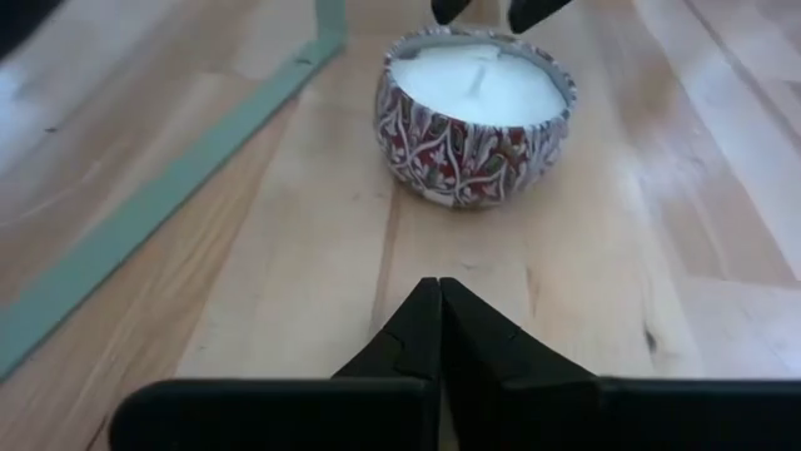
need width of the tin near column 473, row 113 Side to side, the width of the tin near column 473, row 113 is about 6.4 centimeters.
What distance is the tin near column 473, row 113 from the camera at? The z-distance from the camera to the tin near column 473, row 113 is 12.4 centimeters.
